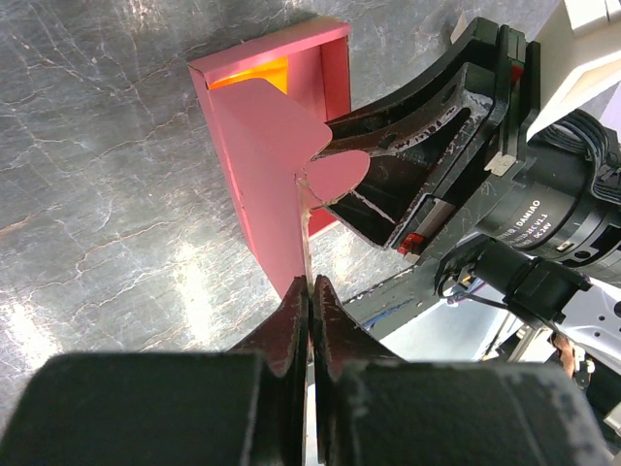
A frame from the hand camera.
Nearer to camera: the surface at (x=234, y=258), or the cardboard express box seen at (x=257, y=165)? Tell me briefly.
Should be the cardboard express box seen at (x=257, y=165).
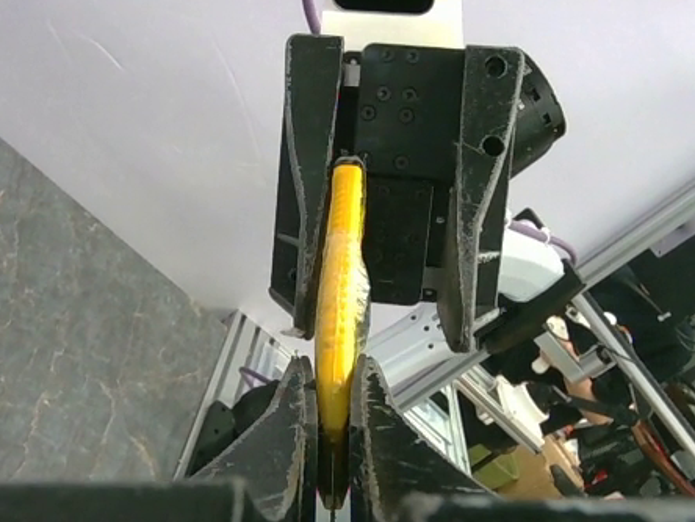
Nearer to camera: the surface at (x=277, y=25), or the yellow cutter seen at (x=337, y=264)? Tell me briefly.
Should be the yellow cutter seen at (x=337, y=264).
